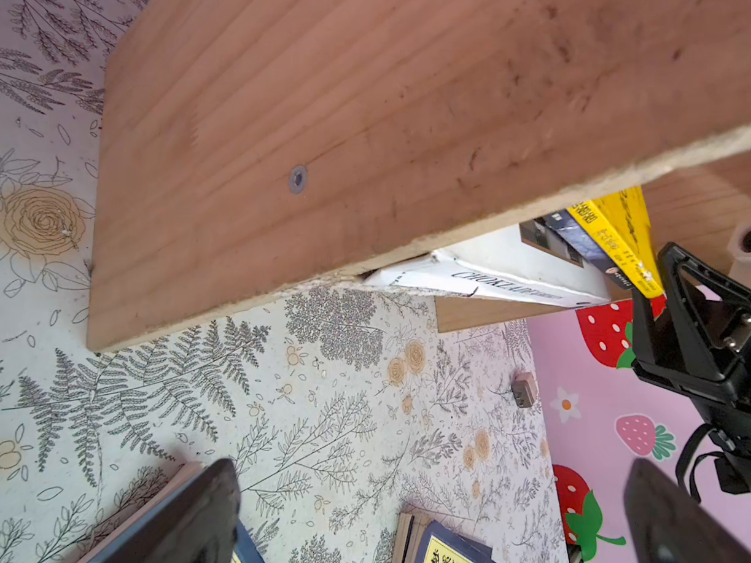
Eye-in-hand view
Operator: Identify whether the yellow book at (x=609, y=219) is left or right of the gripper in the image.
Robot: right
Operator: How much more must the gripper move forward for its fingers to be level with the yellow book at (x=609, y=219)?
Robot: 14.0 cm
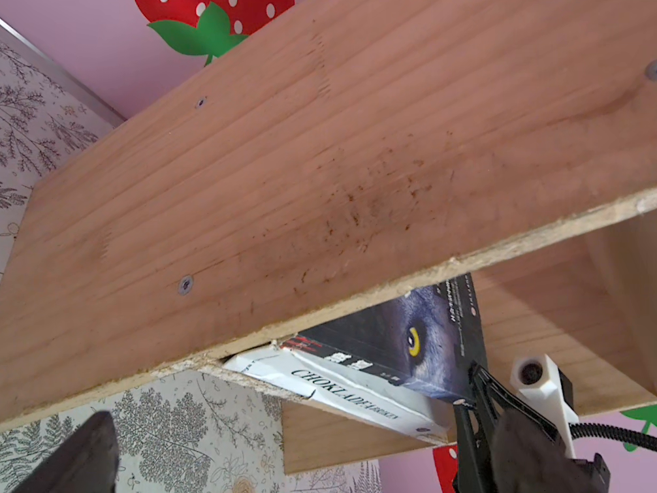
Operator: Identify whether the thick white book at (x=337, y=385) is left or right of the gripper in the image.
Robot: right
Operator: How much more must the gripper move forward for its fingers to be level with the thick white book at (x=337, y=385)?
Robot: 11.9 cm
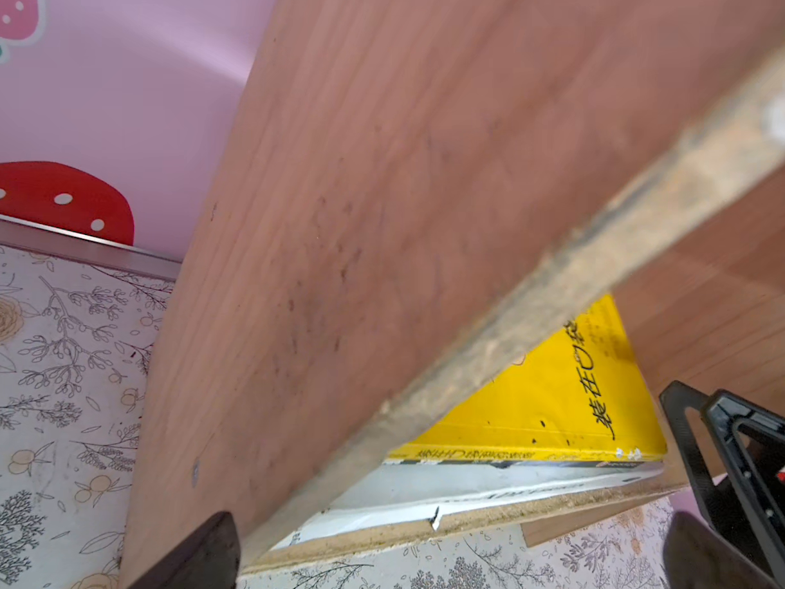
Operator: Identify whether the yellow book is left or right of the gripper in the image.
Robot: right
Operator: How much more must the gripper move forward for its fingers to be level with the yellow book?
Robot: 9.7 cm
